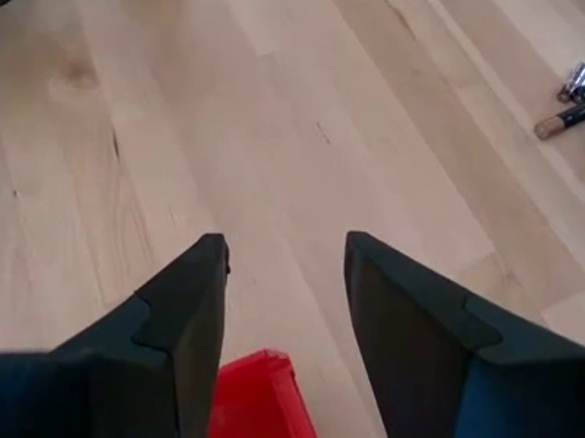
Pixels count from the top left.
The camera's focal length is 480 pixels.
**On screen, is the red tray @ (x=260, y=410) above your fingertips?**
No.

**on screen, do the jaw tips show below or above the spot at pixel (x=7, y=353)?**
In the camera image, the jaw tips are above the spot at pixel (x=7, y=353).

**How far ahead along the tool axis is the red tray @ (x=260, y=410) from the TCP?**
Estimated 139mm.

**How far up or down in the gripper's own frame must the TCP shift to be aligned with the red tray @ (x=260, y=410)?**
Move 194mm down.

